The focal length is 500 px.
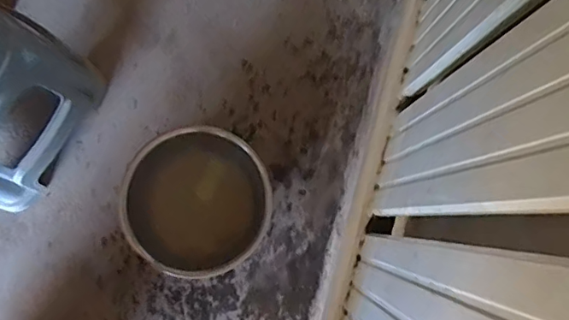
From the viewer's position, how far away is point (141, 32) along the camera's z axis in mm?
1095

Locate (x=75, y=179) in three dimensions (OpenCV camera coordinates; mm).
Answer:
(-433, 40, 1039)

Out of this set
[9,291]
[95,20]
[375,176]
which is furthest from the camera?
[95,20]

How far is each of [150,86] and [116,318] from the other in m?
0.48

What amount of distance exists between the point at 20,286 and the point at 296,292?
1.819 feet

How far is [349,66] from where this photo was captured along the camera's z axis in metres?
1.10

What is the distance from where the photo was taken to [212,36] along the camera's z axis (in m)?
1.10

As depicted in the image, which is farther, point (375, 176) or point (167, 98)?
point (167, 98)

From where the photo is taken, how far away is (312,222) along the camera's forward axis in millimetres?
1050

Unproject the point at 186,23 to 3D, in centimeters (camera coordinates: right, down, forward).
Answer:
(-21.5, -29.9, 110.0)

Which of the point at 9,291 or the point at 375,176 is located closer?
the point at 375,176

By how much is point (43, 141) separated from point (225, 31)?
437 millimetres

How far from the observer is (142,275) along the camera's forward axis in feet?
3.35

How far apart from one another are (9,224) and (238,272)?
18.93 inches

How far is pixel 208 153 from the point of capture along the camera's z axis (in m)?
1.03

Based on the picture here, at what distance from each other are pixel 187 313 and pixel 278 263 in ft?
0.68

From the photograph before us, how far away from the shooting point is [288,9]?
3.674 ft

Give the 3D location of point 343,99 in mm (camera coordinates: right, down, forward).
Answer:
(130, -132, 1096)

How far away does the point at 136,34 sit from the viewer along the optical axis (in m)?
1.10

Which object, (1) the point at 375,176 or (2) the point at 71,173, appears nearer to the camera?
(1) the point at 375,176

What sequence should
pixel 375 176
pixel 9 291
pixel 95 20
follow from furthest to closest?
pixel 95 20
pixel 9 291
pixel 375 176

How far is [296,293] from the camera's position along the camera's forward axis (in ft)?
3.38

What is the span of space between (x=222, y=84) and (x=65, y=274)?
50.7 centimetres
